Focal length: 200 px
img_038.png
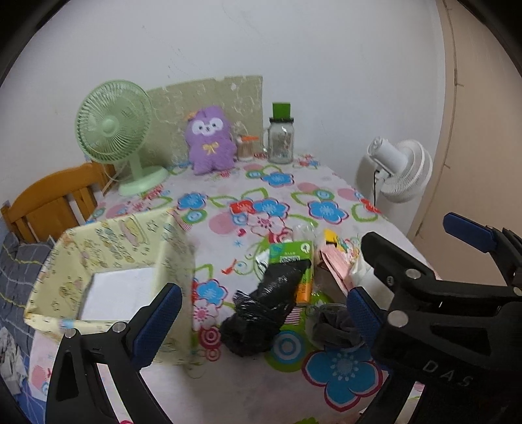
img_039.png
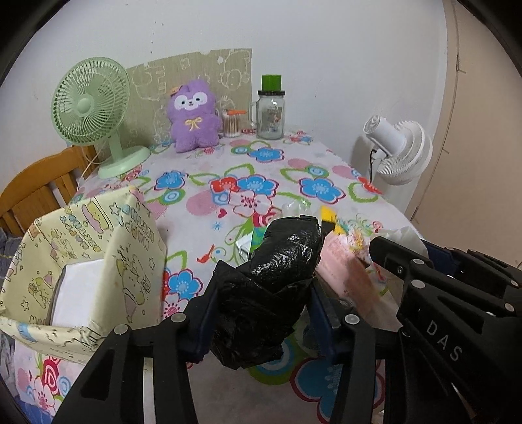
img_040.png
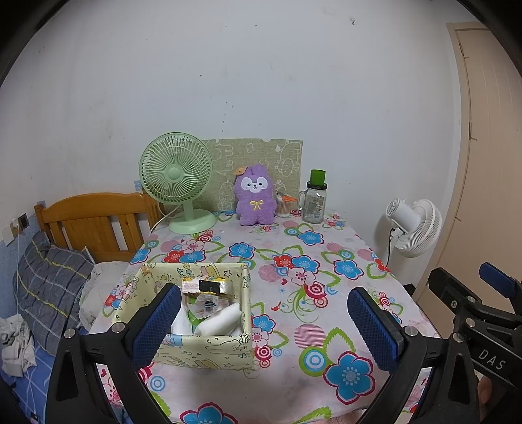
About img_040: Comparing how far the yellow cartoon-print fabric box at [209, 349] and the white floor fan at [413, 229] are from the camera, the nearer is the yellow cartoon-print fabric box.
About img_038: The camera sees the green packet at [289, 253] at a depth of 228 millimeters.
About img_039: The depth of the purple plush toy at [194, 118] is 433 millimeters.
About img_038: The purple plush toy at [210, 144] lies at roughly 509 millimeters from the camera.
